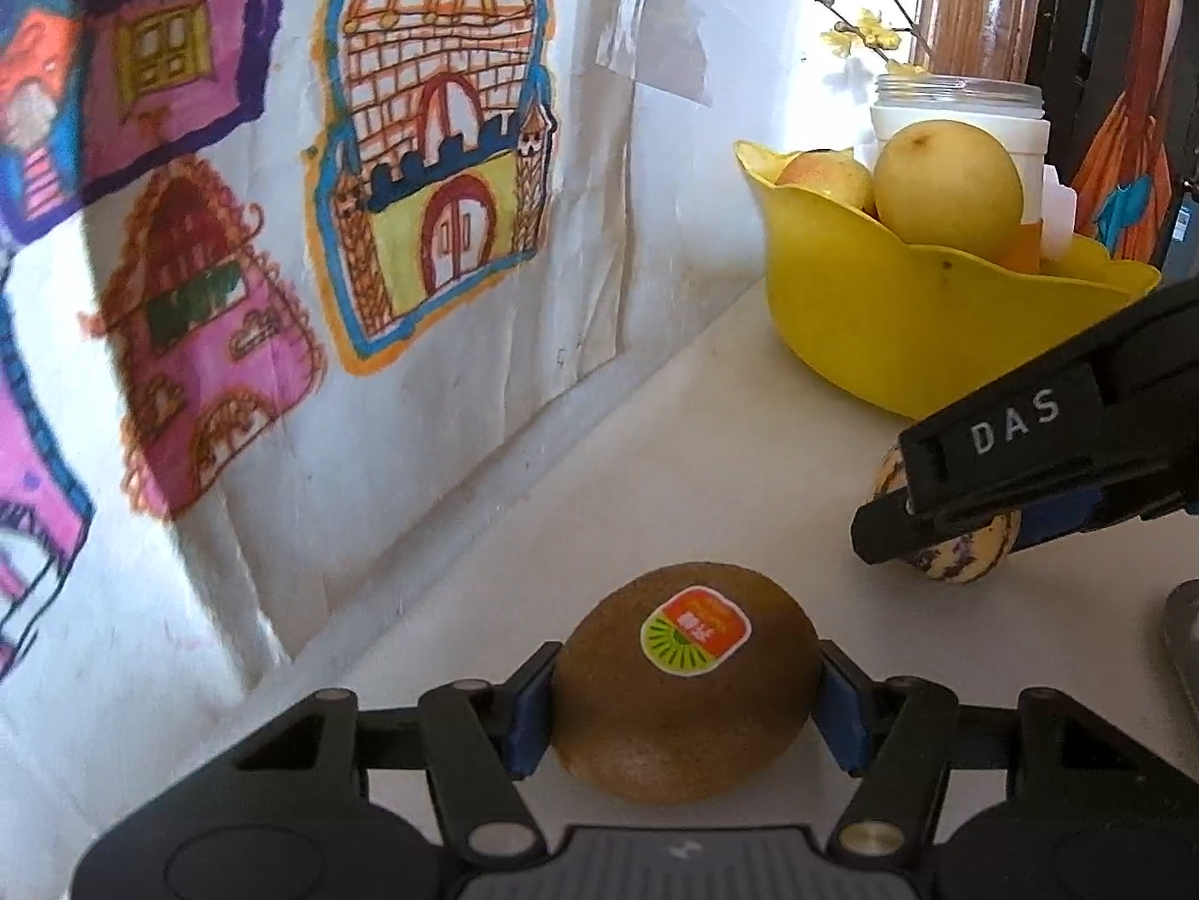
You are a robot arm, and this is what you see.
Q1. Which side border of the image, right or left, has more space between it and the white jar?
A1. Left

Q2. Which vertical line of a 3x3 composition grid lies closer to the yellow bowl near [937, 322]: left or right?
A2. Right

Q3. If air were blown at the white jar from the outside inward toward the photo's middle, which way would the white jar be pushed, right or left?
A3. Left

